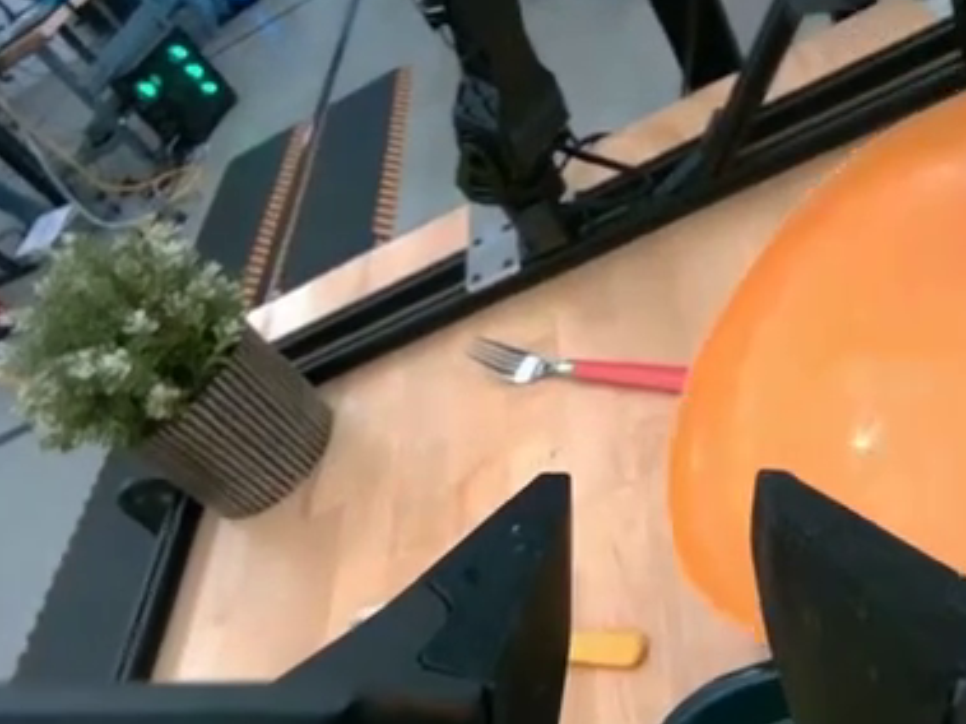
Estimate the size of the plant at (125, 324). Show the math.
Physical size ≈ 16.8 cm
Opposite edges: (40, 435), (188, 243)
Size in pixels = √((188 - 40)² + (435 - 243)²) = 242 px
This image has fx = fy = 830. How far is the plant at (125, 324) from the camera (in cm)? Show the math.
Distance = focal length × physical size / size in pixels = 830 × 16.8 / 242 = 57.6 cm
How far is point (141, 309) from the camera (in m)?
0.557
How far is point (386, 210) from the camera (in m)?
2.736
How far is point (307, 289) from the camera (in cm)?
86.1
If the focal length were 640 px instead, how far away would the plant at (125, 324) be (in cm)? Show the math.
Distance = focal length × physical size / size in pixels = 640 × 16.8 / 242 = 44.4 cm
